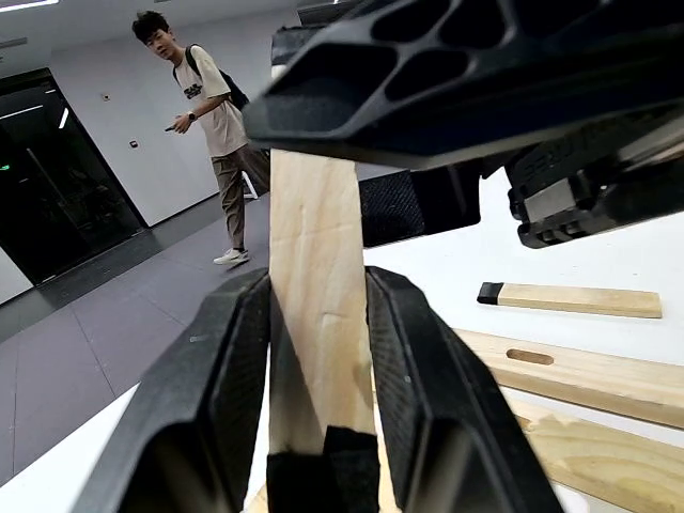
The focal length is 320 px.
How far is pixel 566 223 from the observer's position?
0.115 m

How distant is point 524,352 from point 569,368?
0.110ft

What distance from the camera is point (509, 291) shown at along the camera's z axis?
34.5cm

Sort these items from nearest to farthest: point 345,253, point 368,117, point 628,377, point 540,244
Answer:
point 368,117 → point 345,253 → point 540,244 → point 628,377

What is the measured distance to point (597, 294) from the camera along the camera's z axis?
298 mm

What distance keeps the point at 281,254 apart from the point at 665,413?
0.833ft

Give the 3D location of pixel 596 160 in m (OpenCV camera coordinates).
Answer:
(0.078, -0.032, 0.097)

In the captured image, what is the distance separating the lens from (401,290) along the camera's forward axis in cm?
8.0

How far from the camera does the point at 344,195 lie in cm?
9.9

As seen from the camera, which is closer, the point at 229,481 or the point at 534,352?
the point at 229,481

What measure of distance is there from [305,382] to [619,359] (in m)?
0.261

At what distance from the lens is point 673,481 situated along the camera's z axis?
162mm

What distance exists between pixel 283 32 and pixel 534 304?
328mm

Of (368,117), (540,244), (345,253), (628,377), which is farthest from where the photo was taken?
(628,377)

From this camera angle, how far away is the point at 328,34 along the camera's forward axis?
6.2 centimetres

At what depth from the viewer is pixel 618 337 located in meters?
0.262

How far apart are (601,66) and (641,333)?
30.1cm

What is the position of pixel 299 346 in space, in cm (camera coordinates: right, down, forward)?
(-1.1, 2.2, 9.0)

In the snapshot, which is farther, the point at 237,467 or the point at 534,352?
the point at 534,352

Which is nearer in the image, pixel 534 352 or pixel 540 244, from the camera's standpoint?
pixel 540 244

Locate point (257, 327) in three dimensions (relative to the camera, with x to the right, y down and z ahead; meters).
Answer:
(-0.021, 0.015, 0.082)

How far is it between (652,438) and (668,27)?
244mm

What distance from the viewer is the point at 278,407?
0.089 metres
